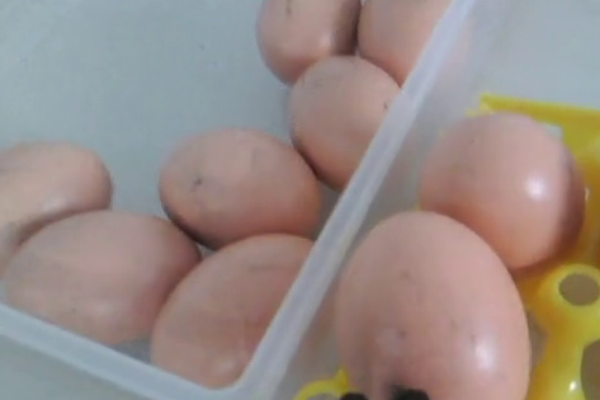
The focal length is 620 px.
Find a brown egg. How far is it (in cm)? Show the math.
Pixel: (429, 307)
Opposite edges: (338, 293), (527, 362)
Apparent span = √((527 − 338)² + (362 − 293)²) = 201 px
Real span ≈ 4.4 cm
Depth = focal length × real span / apparent span = 620 × 4.4 / 201 = 13.6 cm
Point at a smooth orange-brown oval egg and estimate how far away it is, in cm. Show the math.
Pixel: (234, 184)
Opposite edges: (159, 196), (313, 176)
Apparent span = √((313 − 159)² + (196 − 176)²) = 155 px
Real span ≈ 5.0 cm
Depth = focal length × real span / apparent span = 620 × 5.0 / 155 = 20.0 cm
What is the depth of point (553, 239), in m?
0.158
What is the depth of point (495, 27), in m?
0.278
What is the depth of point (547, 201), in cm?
15.4
